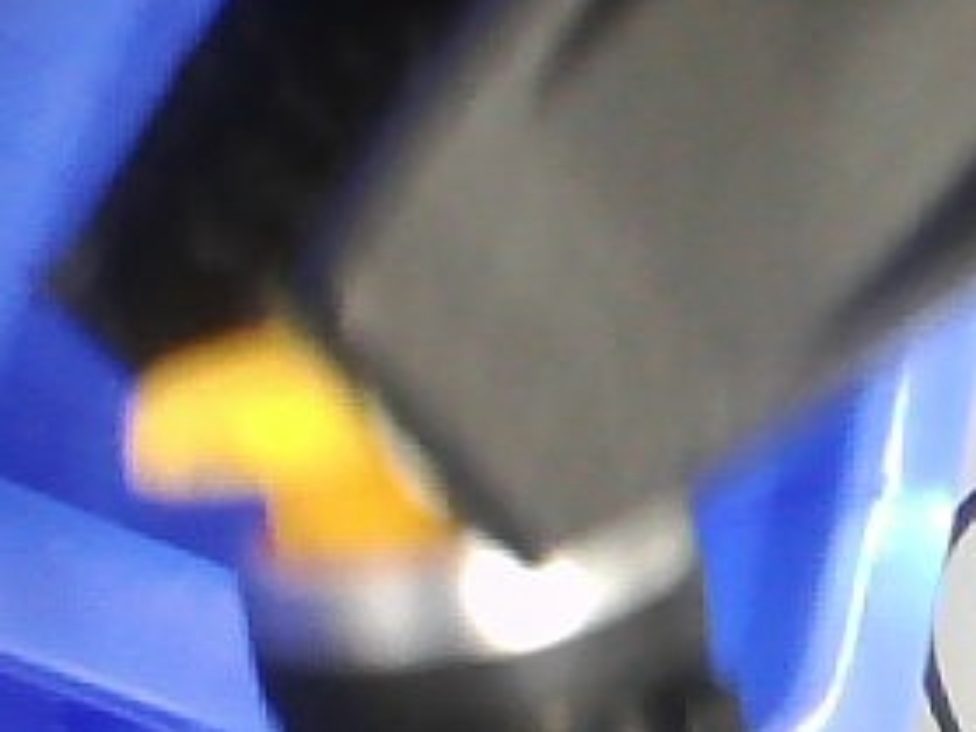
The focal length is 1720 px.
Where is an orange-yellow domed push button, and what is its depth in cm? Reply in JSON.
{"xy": [236, 415], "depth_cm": 10.8}
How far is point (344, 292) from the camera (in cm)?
9.1
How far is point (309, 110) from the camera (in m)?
0.103
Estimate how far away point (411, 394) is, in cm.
9.5
